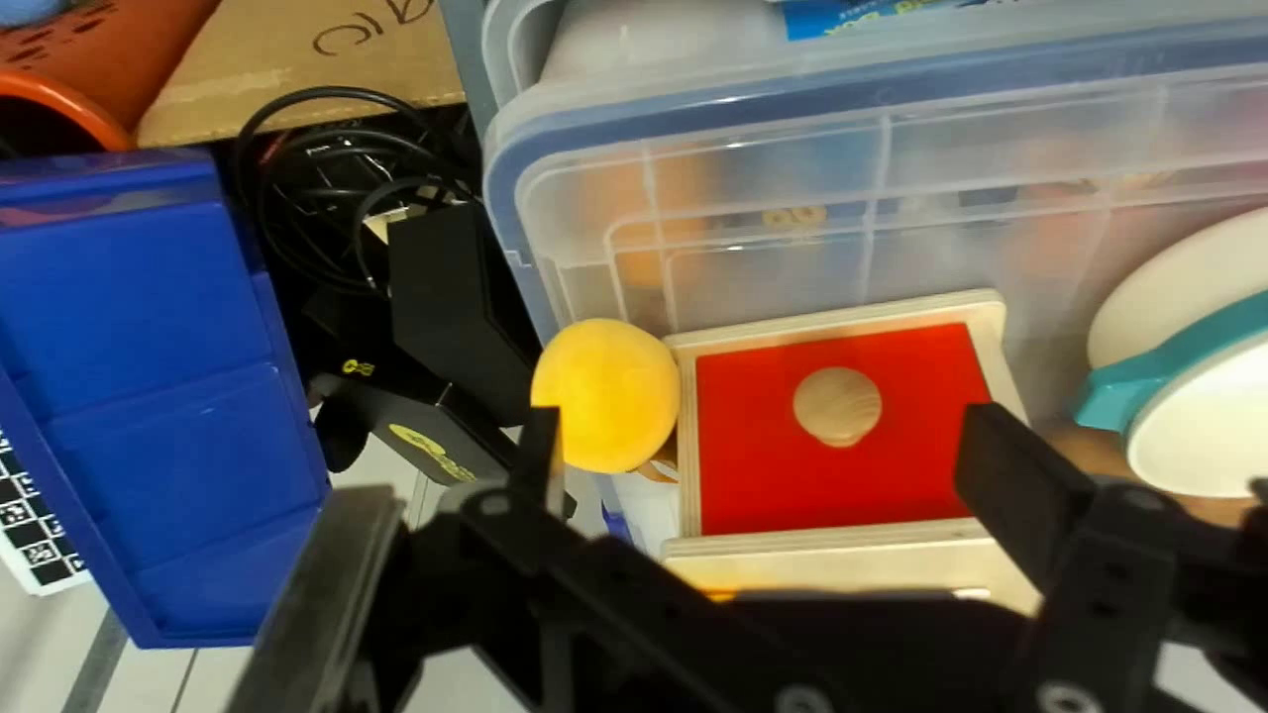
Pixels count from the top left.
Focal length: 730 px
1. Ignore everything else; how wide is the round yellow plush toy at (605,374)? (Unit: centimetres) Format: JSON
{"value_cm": 6.1}
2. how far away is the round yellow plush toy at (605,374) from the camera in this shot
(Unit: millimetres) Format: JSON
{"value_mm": 290}
